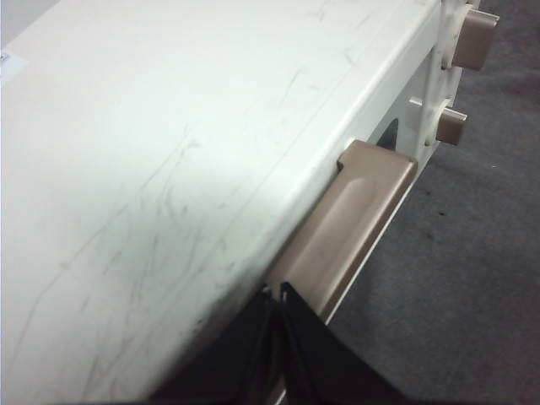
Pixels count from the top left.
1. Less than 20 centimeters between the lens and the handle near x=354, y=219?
yes
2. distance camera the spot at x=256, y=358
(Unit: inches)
Roughly 3.3 inches from the viewpoint.
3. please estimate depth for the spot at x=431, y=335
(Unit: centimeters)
I'd say 29.1 centimeters.
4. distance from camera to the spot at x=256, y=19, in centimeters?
Looks like 18.6 centimeters.
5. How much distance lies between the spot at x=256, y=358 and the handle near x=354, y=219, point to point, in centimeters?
Best guess: 6.7 centimeters.
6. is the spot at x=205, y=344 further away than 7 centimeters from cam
yes
